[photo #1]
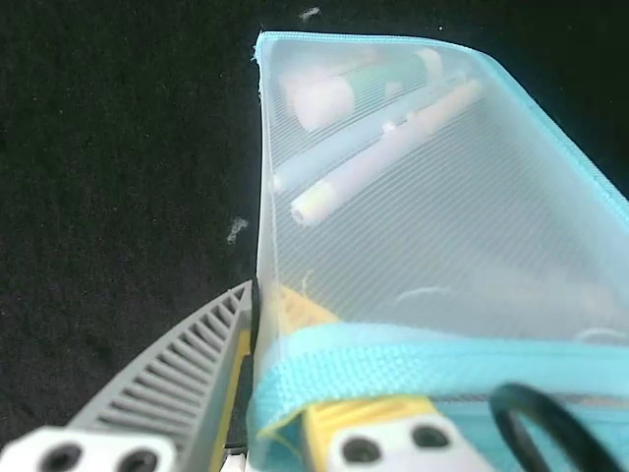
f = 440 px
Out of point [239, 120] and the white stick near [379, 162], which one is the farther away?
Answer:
point [239, 120]
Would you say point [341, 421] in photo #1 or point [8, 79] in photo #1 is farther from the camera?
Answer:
point [8, 79] in photo #1
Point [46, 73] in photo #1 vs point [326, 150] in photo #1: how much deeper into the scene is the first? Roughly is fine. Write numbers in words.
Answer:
thirty-eight millimetres
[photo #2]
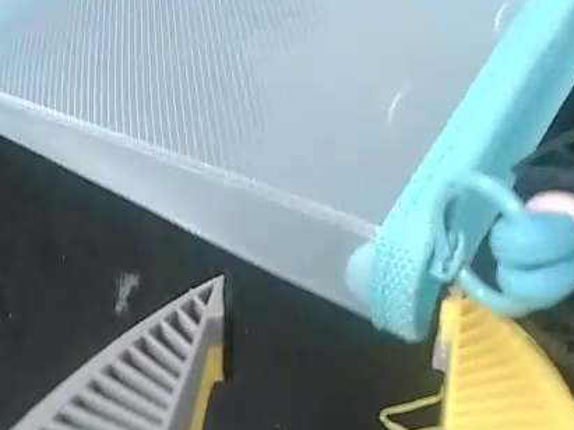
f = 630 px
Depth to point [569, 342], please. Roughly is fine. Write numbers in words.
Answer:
one hundred twenty millimetres
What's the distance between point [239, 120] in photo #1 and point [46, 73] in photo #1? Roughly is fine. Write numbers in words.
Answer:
one hundred twenty-eight millimetres
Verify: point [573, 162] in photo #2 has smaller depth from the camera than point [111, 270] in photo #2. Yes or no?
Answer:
yes
